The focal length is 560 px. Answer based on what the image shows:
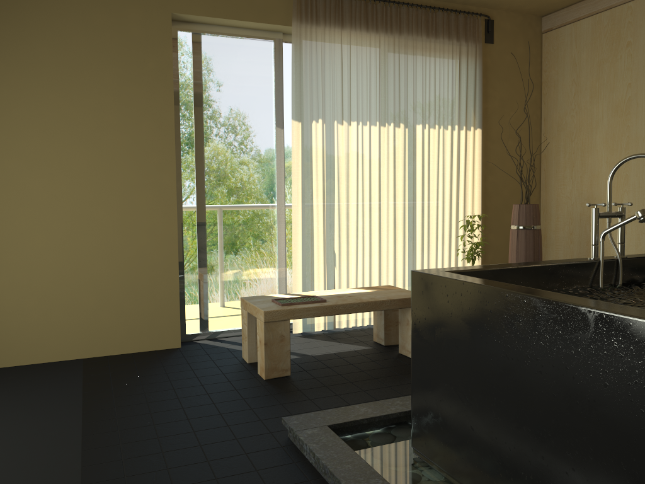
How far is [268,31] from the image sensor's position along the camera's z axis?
13.9 ft

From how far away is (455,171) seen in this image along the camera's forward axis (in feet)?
15.6

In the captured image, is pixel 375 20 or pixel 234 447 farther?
pixel 375 20

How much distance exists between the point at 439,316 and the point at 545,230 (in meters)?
3.53

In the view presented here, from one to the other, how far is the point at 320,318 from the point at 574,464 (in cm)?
293

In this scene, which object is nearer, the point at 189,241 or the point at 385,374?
the point at 385,374

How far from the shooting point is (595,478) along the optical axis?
1400mm

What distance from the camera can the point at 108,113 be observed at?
3683 millimetres

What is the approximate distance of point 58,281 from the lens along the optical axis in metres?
3.62

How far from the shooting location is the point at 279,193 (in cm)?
434

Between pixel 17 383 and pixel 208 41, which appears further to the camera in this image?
pixel 208 41

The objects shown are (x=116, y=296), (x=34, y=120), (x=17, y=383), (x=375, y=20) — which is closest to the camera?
(x=17, y=383)

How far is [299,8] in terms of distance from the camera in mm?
4120

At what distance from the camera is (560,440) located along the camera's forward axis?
1.50m

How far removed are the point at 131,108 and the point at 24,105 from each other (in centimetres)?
64

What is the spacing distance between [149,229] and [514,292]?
280 centimetres

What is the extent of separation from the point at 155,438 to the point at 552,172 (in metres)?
4.07

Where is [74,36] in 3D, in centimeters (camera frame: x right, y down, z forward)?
(-159, -126, 358)

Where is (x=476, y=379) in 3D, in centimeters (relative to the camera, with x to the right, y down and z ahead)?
(50, 48, 182)

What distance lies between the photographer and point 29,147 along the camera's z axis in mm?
3512

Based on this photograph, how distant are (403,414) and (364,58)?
9.35 ft

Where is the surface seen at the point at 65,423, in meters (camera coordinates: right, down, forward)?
(-1.20, 0.89, 2.61)

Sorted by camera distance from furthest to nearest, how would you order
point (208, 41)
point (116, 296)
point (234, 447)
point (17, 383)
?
1. point (208, 41)
2. point (116, 296)
3. point (17, 383)
4. point (234, 447)
